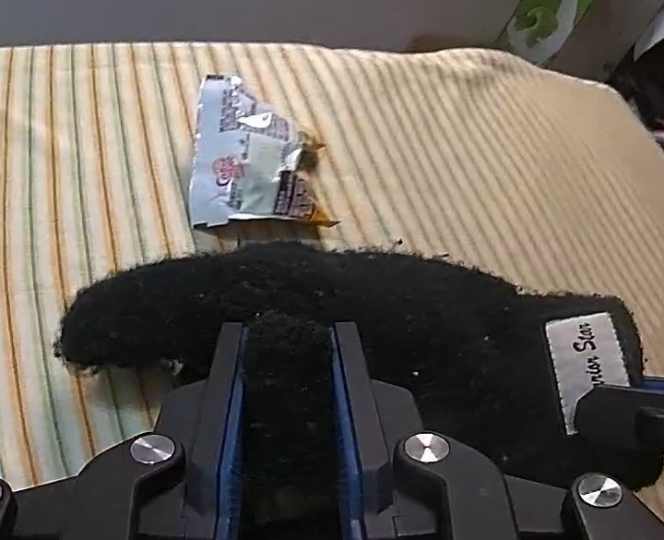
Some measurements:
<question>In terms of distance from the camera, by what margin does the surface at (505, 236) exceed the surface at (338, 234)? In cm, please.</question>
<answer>3.6 centimeters</answer>
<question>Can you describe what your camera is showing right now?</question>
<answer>My gripper is over a fuzzy black glove-like item with a white label, lying on a striped cloth near a crumpled snack wrapper.</answer>
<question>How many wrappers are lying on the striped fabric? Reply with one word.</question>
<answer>One</answer>
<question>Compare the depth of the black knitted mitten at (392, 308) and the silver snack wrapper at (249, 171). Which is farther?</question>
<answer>the silver snack wrapper</answer>
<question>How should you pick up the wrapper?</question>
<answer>Pinch it gently by an edge, since it is thin and crumples easily.</answer>
